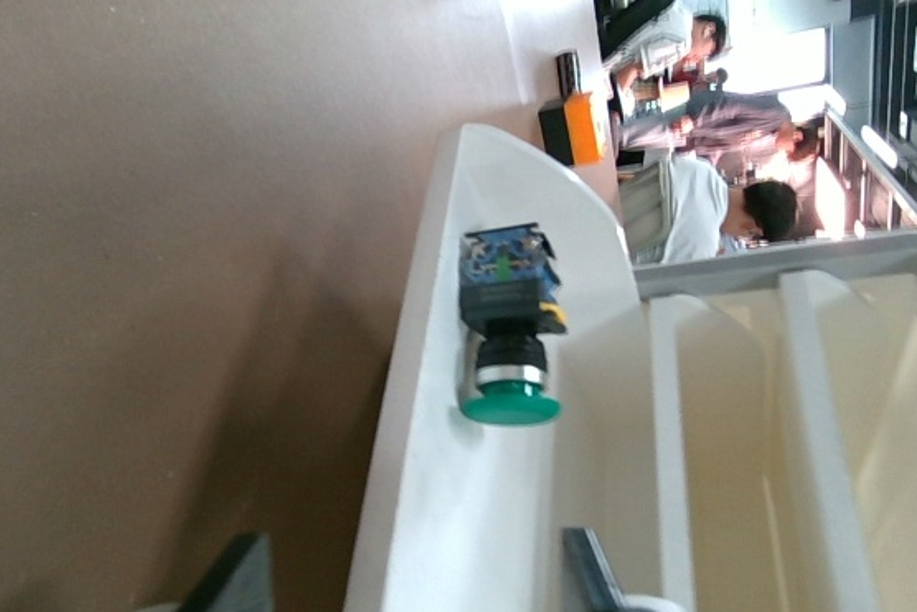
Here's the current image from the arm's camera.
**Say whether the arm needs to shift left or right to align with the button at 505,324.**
In this image, the button at 505,324 sits on the gripper's right.

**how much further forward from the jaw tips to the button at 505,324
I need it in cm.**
In the pointing direction, the distance still to close between the jaws and the button at 505,324 is 9.4 cm.

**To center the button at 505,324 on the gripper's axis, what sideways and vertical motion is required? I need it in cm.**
The alignment correction needed for the button at 505,324 in gripper coordinates is 2.9 cm to the right and 5.0 cm up.

